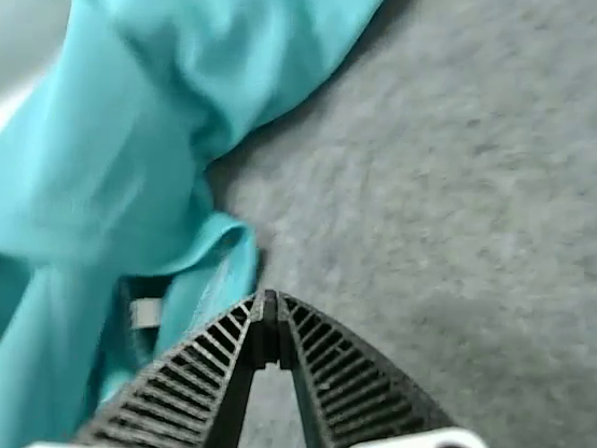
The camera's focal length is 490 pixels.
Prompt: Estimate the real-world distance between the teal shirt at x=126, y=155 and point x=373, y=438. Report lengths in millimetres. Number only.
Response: 127

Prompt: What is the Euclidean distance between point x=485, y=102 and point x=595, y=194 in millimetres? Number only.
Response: 52

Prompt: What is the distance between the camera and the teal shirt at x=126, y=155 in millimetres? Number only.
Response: 169

